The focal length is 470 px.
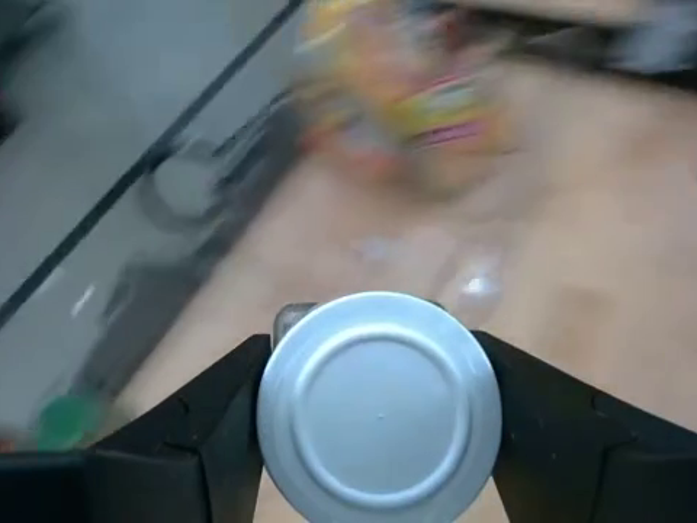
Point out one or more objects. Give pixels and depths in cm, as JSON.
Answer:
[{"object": "silver-lidded jar", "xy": [378, 403], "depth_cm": 8.0}]

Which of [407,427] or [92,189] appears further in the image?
[92,189]

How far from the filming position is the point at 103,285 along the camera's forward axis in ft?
4.887

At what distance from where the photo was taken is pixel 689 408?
37.2cm

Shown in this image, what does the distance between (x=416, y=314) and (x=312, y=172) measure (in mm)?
472

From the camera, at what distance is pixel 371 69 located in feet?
1.436

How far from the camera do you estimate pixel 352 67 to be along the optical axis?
43.1 cm

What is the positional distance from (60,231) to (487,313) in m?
1.676

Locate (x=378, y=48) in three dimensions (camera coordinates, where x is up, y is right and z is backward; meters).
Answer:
(0.197, 0.027, -0.439)

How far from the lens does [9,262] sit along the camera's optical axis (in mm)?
1579

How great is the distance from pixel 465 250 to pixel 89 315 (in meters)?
1.362

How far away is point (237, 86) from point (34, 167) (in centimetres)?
89.0

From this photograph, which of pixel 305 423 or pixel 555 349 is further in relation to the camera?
pixel 555 349

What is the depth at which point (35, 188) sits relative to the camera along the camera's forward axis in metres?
1.762

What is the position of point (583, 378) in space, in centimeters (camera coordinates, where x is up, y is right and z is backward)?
(-9.5, 19.0, -39.1)

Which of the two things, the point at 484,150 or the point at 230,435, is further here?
the point at 484,150

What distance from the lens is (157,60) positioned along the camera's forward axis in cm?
210.4

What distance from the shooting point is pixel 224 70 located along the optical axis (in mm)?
1995
